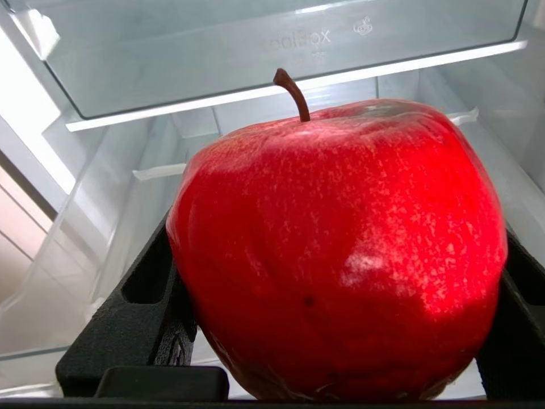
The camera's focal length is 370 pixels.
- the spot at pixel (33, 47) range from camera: 13.9 inches
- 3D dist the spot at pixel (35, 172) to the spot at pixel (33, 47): 5.2 inches
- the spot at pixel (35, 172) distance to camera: 16.3 inches
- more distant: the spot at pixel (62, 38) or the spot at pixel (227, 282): The spot at pixel (62, 38)
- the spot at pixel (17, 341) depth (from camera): 10.6 inches
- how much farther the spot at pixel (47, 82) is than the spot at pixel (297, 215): 12.1 inches
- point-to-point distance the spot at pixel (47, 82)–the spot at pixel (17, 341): 9.6 inches
